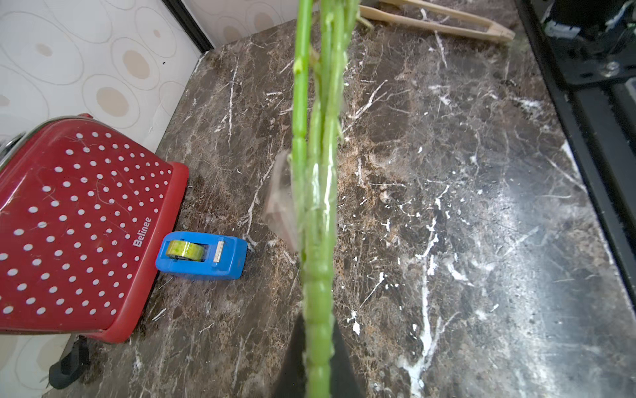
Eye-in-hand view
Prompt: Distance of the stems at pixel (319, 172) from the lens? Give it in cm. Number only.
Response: 6.4

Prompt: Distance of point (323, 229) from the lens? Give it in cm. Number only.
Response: 6.1

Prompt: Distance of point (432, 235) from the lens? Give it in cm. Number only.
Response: 24.8

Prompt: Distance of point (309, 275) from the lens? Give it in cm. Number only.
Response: 6.0

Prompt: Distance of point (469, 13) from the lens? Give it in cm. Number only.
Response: 35.8

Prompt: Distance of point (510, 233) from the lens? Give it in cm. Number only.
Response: 22.4

